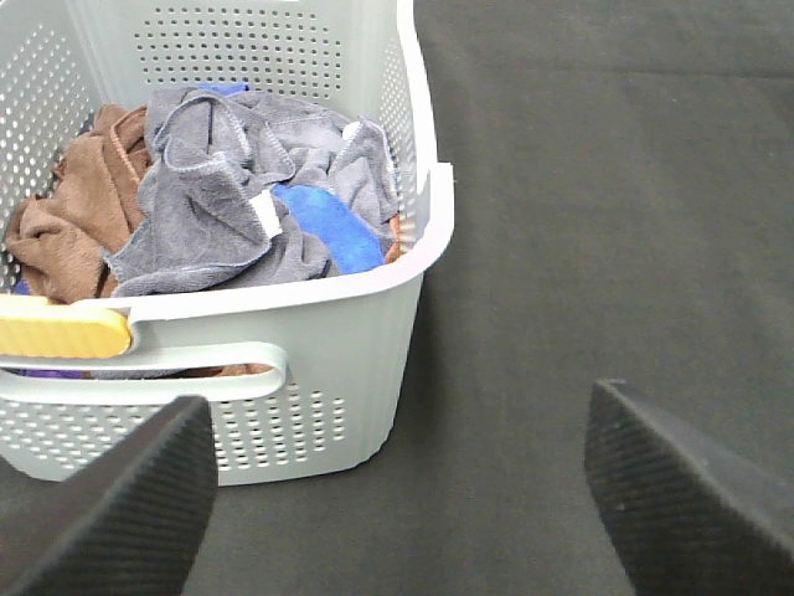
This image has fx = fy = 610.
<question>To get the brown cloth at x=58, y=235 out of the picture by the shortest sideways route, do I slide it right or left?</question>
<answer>left</answer>
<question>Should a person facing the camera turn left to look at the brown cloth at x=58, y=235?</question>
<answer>no</answer>
